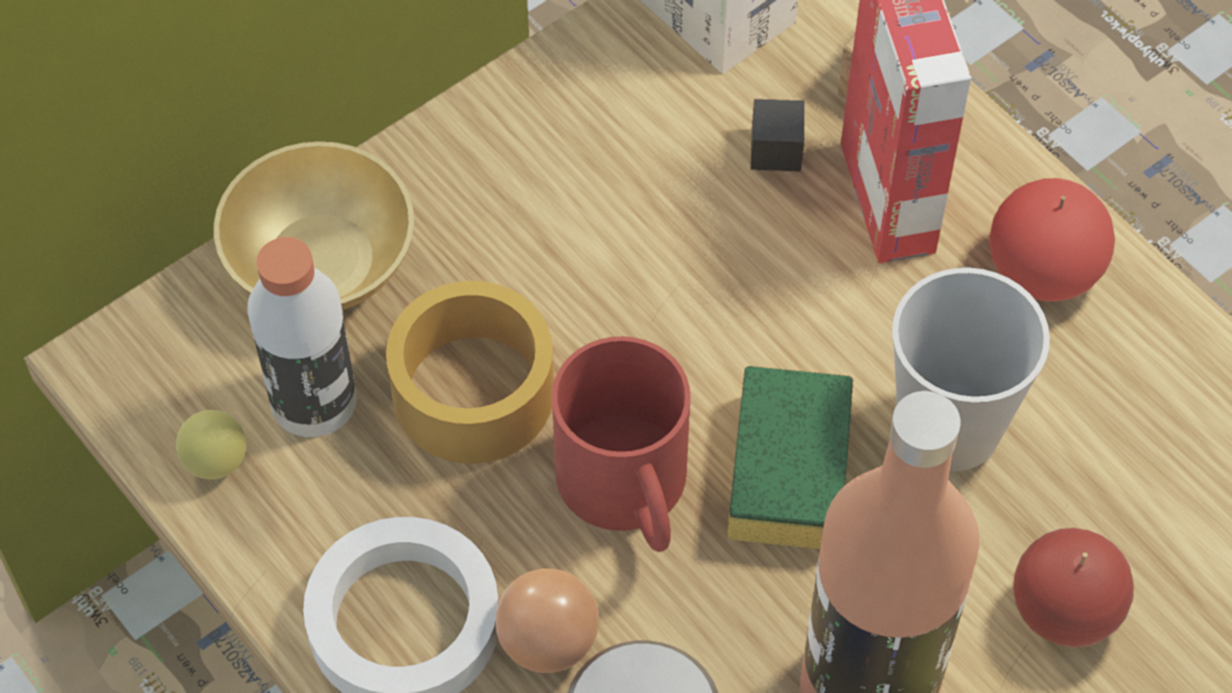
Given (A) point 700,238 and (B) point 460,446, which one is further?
(A) point 700,238

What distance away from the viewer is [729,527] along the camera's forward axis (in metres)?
1.415

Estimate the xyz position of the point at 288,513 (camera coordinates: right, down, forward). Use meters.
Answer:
(-0.188, 0.096, 1.435)

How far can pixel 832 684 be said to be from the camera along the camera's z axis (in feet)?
4.295

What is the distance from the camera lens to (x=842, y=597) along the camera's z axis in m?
1.223

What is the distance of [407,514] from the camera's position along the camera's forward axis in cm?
143.5

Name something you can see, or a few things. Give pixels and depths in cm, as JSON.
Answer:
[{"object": "cube", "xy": [777, 135], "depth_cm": 153.3}, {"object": "ball", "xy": [211, 445], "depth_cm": 141.6}]

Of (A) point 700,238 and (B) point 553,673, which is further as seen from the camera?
(A) point 700,238

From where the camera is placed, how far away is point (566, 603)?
53.00 inches

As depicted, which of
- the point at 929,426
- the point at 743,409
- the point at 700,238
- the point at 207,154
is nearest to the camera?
the point at 929,426

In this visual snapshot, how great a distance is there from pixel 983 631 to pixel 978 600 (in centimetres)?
2.0

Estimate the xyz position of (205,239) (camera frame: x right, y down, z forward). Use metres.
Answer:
(-0.340, -0.089, 2.072)

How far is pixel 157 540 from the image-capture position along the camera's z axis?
7.797ft

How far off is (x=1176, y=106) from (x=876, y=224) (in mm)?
1226

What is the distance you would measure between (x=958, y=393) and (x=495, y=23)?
31.07 inches

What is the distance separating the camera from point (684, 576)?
1.415 meters

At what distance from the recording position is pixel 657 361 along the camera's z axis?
4.584 ft

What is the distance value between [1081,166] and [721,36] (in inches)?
43.91
